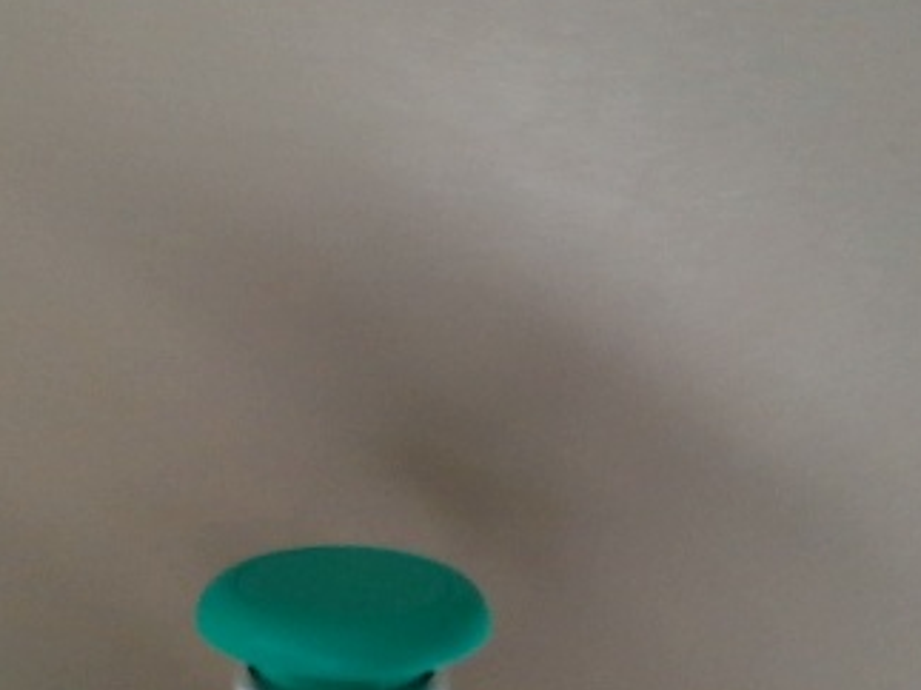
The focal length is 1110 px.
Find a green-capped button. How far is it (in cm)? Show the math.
Pixel: (340, 631)
Edge pixels: (198, 628), (489, 628)
Size in pixels = 489 - 198 = 291 px
True size ≈ 4.0 cm
Distance from the camera = focal length × true size / size in pixels = 1110 × 4.0 / 291 = 15.3 cm
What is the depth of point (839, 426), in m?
0.343
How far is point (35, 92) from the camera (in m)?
0.350
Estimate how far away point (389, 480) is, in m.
0.361
